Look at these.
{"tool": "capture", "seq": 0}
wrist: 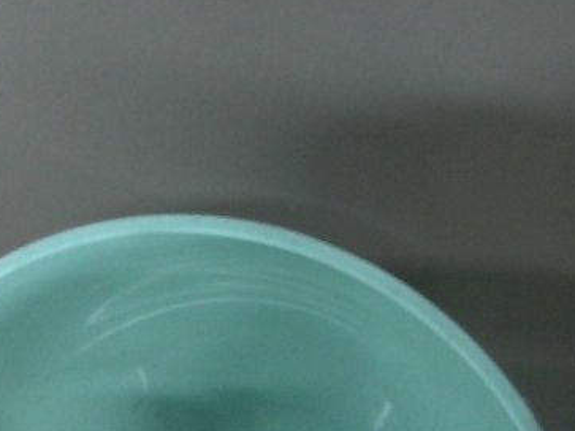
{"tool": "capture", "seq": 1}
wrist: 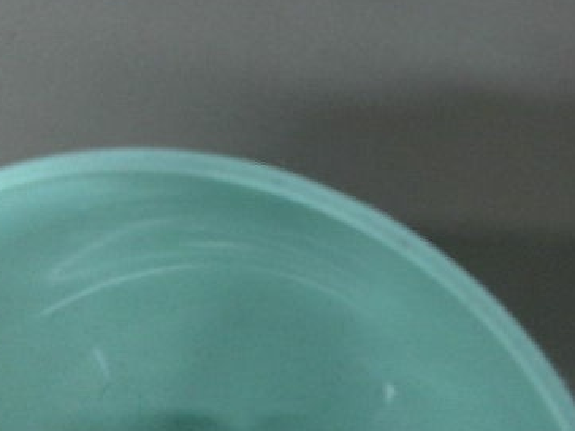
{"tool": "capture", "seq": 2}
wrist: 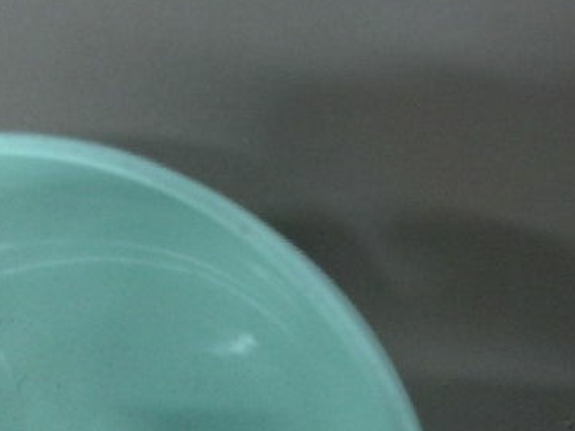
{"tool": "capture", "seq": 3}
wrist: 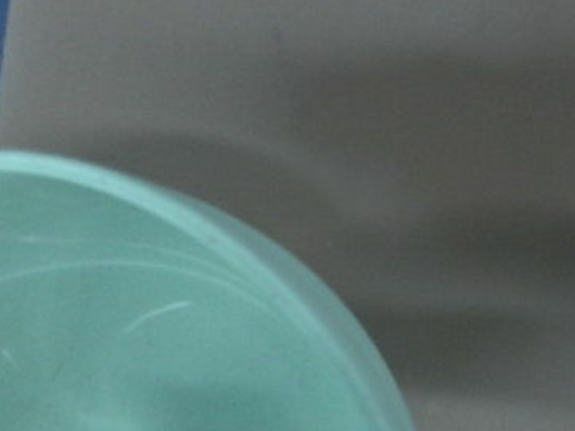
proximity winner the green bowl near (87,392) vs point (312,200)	the green bowl near (87,392)
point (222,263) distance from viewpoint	7 in
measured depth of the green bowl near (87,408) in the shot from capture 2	7 in
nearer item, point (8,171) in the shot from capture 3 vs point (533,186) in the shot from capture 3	point (8,171) in the shot from capture 3
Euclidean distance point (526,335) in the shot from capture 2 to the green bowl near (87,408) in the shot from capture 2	4 in
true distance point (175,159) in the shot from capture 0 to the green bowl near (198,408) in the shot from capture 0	3 in
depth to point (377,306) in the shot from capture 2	7 in
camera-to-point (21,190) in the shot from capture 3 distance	6 in
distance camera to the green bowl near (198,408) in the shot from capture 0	8 in
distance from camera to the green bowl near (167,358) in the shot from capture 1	7 in
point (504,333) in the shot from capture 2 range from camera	7 in
